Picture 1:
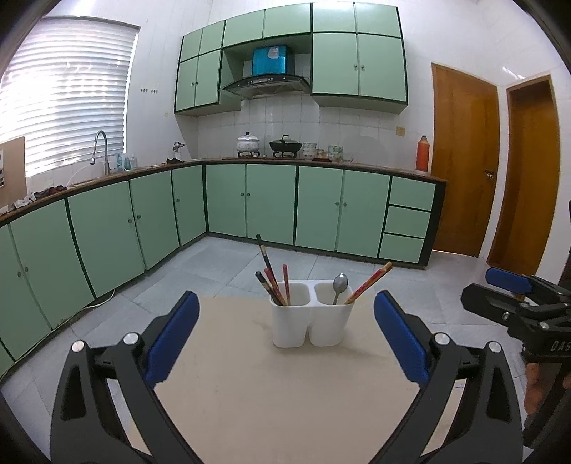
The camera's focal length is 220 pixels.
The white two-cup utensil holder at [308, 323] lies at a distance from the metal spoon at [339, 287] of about 3.6 in.
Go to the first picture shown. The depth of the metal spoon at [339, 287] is 16.2 in.
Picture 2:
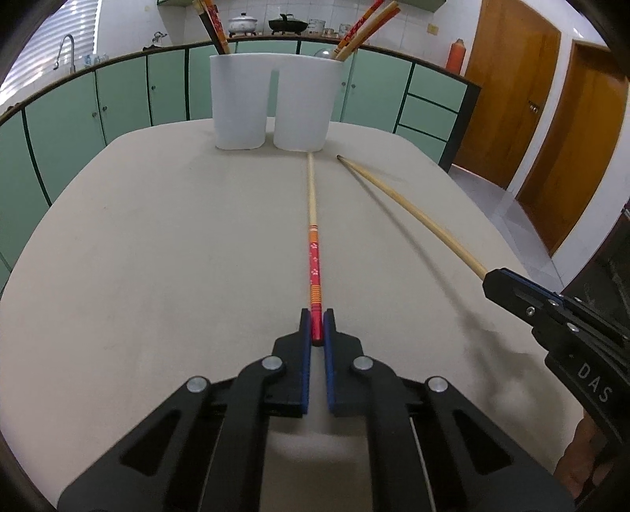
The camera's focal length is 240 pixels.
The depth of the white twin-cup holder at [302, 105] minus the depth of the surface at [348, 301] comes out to 3.5 in.
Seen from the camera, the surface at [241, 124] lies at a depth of 9.5 in.
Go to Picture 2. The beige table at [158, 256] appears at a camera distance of 5.7 in.
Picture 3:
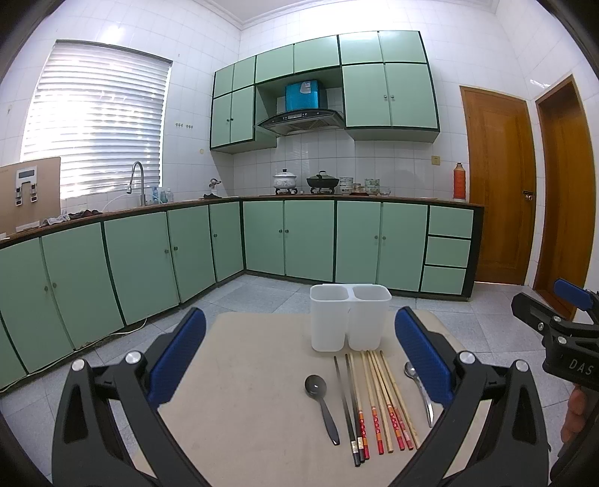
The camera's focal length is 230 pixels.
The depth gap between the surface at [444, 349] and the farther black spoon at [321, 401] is 8.9 in.
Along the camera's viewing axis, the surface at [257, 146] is 95.5 in out.
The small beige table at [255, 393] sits 12.4 in from the camera.
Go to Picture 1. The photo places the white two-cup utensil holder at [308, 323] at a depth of 15.1 in.
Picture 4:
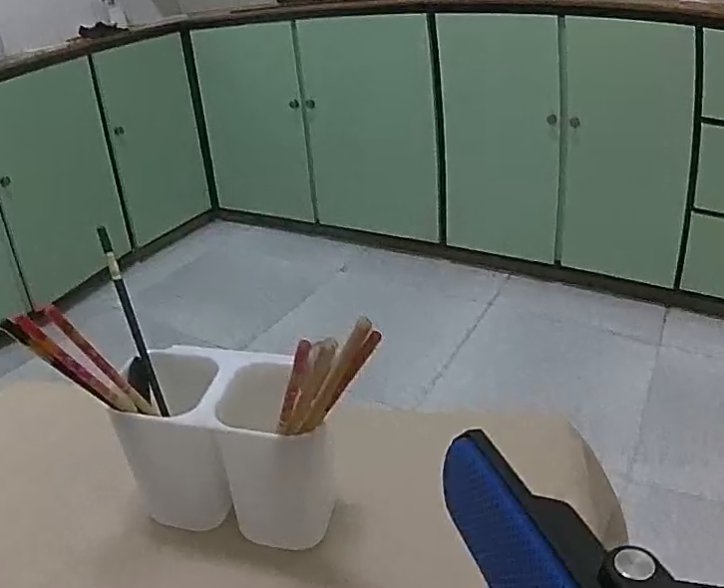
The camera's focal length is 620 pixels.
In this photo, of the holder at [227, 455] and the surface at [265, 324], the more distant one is the surface at [265, 324].
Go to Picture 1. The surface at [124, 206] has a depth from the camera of 45.9 in.
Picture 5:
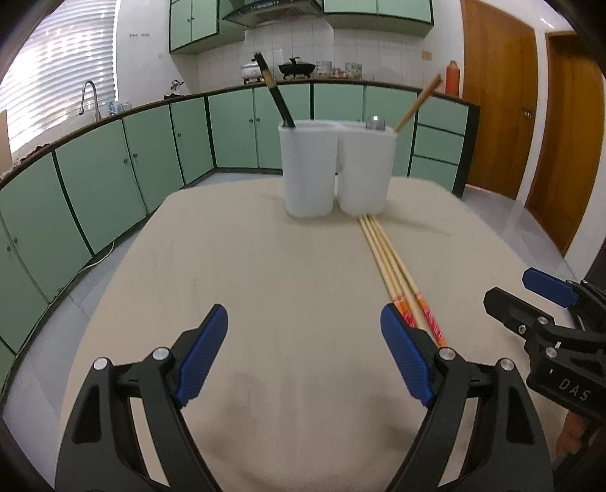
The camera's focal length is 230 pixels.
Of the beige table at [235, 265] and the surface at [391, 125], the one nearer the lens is the beige table at [235, 265].
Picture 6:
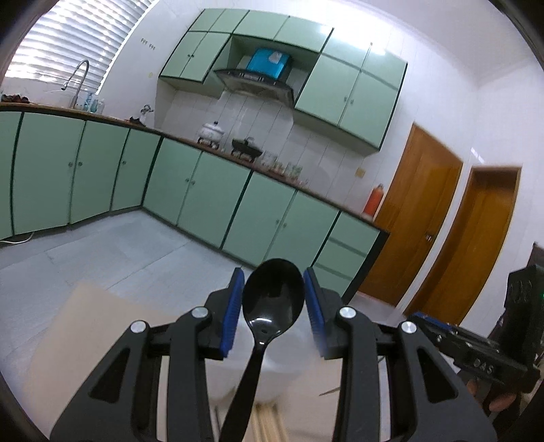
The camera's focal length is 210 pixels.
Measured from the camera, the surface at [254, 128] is 79.8 in away.
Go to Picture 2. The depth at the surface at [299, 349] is 3.6 in.
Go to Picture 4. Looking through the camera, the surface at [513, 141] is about 64.0 in away.
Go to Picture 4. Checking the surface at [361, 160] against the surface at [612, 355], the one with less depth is the surface at [612, 355].
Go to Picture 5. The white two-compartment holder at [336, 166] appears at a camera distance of 11.1 in.
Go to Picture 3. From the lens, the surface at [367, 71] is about 59.0 in away.
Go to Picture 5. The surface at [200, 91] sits 80.8 in from the camera.
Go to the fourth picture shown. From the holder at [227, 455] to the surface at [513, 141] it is 57.0 in.
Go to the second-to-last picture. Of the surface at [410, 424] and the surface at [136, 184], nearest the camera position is the surface at [410, 424].
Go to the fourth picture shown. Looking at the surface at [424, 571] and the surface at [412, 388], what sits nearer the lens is the surface at [424, 571].
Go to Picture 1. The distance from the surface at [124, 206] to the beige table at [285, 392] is 57.2 in.
